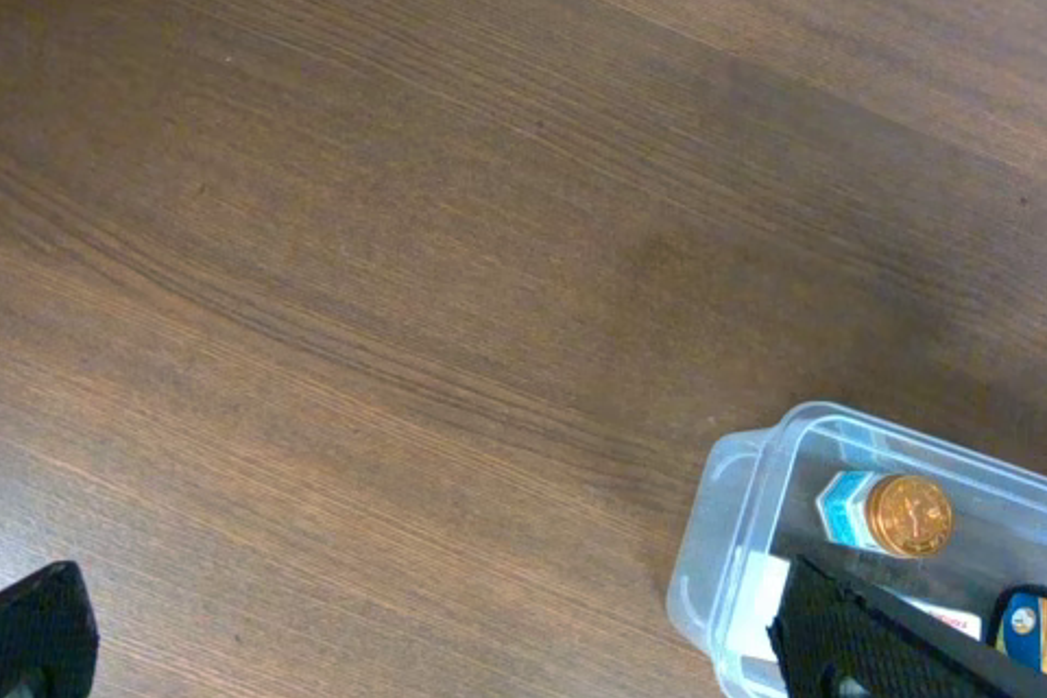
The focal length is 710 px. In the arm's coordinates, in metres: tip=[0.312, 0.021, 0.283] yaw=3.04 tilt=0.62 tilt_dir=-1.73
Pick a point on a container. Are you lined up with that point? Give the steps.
Container: at (736, 542)
Spot straight below the gripper: (416, 494)
Gap right in the picture ≈ 0.136 m
Gap up in the picture ≈ -0.014 m
Picture right, in the arm's axes = (cos(yaw), sin(yaw)) = (cos(3.04), sin(3.04)) = (-0.995, 0.101)
Picture up, in the arm's axes = (-sin(yaw), cos(yaw)) = (-0.101, -0.995)
Move = gap right × picture right + gap up × picture up = 0.136 × (-0.995, 0.101) + (-0.014) × (-0.101, -0.995) = (-0.134, 0.028) m
Target = tip + move = (0.312, 0.021) + (-0.134, 0.028) = (0.178, 0.049) m
Length of the move = √((-0.134)² + 0.028²) = 0.137 m
Lined up (within 0.02 m)? 0.137 ≥ 0.02, so no
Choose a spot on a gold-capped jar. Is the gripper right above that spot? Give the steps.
Gold-capped jar: at (912, 513)
Spot straight below the gripper: (416, 494)
Gap right in the picture ≈ 0.240 m
Gap up in the picture ≈ -0.005 m
Picture right, in the arm's axes = (cos(yaw), sin(yaw)) = (cos(3.04), sin(3.04)) = (-0.995, 0.101)
Picture up, in the arm's axes = (-sin(yaw), cos(yaw)) = (-0.101, -0.995)
Move = gap right × picture right + gap up × picture up = 0.240 × (-0.995, 0.101) + (-0.005) × (-0.101, -0.995) = (-0.238, 0.029) m
Target = tip + move = (0.312, 0.021) + (-0.238, 0.029) = (0.074, 0.050) m
Length of the move = √((-0.238)² + 0.029²) = 0.240 m
Lined up (within 0.02 m)? 0.240 ≥ 0.02, so no
